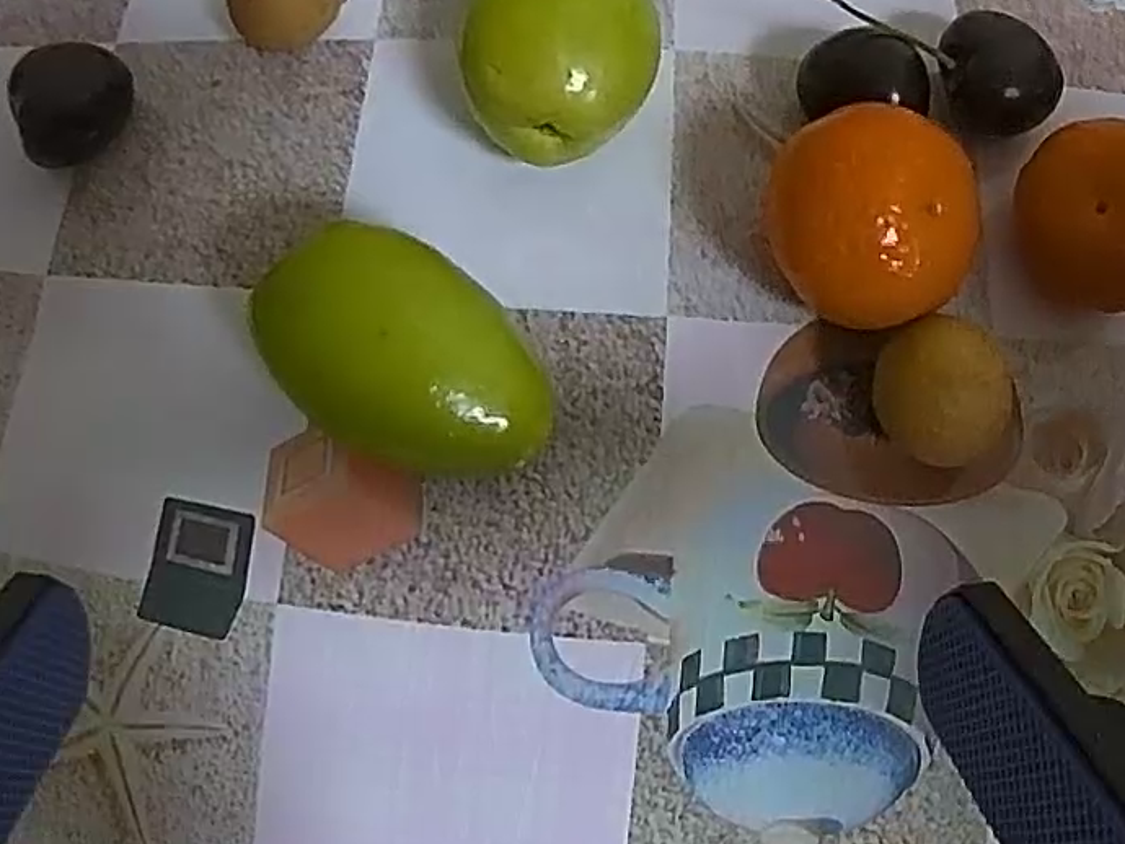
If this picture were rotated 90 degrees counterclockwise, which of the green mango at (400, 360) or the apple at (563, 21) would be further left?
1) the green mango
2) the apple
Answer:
2) the apple
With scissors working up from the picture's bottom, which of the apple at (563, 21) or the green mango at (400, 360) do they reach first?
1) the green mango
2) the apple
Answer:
1) the green mango
